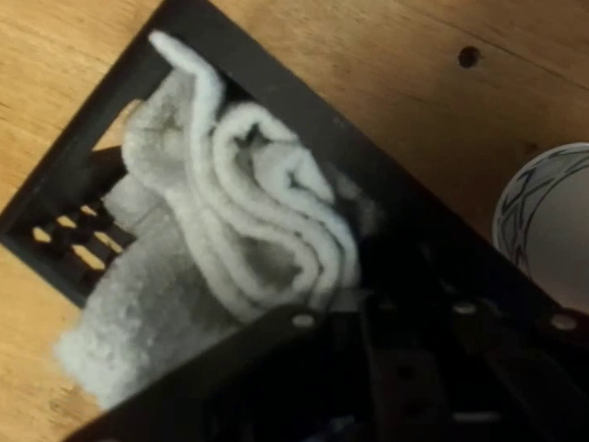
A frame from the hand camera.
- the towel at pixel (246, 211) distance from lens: 14 cm
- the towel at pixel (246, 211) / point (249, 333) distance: 3 cm
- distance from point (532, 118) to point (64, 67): 21 cm
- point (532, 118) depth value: 26 cm
